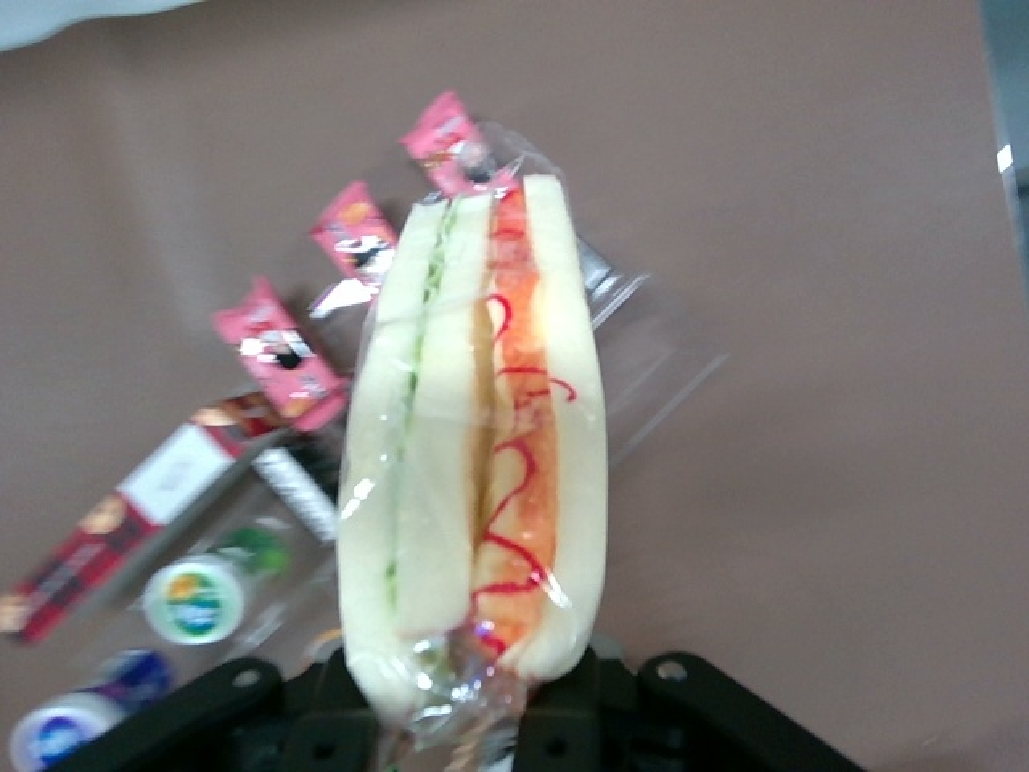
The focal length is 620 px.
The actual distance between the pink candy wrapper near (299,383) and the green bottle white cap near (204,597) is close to seven inches.
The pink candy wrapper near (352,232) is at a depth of nineteen inches.
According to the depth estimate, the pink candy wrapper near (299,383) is nineteen inches from the camera.
